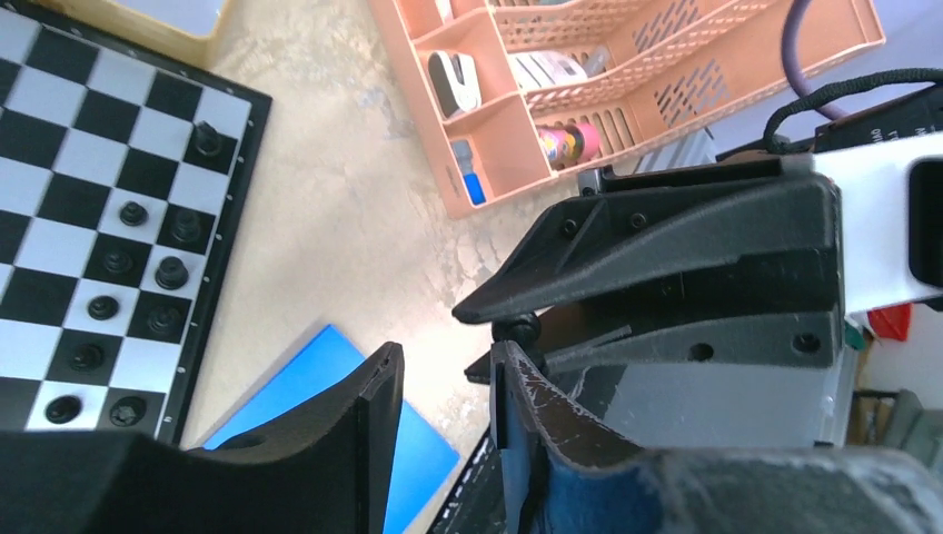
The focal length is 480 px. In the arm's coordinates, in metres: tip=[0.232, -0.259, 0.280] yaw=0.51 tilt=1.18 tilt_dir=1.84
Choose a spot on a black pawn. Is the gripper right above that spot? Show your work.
Black pawn: at (63, 408)
Where the gripper would land: (296, 385)
Error right in the image ≈ -0.133 m
Error up in the image ≈ -0.018 m
Image right, in the arm's axes = (cos(yaw), sin(yaw)) = (cos(0.51), sin(0.51)) = (0.873, 0.488)
Image up, in the arm's axes = (-sin(yaw), cos(yaw)) = (-0.488, 0.873)
Move = error right × image right + error up × image up = -0.133 × (0.873, 0.488) + (-0.018) × (-0.488, 0.873) = (-0.107, -0.081) m
Goal = tip + move = (0.232, -0.259) + (-0.107, -0.081) = (0.125, -0.340) m
Distance to move = √((-0.107)² + (-0.081)²) = 0.134 m
Lined up (within 0.02 m)? 0.134 ≥ 0.02, so no
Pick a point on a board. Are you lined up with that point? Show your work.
Board: at (132, 130)
Where the gripper would land: (296, 385)
Error right in the image ≈ -0.130 m
Error up in the image ≈ 0.167 m
Image right, in the arm's axes = (cos(yaw), sin(yaw)) = (cos(0.51), sin(0.51)) = (0.873, 0.488)
Image up, in the arm's axes = (-sin(yaw), cos(yaw)) = (-0.488, 0.873)
Move = error right × image right + error up × image up = -0.130 × (0.873, 0.488) + 0.167 × (-0.488, 0.873) = (-0.195, 0.082) m
Goal = tip + move = (0.232, -0.259) + (-0.195, 0.082) = (0.037, -0.177) m
Distance to move = √((-0.195)² + 0.082²) = 0.212 m
Lined up (within 0.02 m)? 0.212 ≥ 0.02, so no
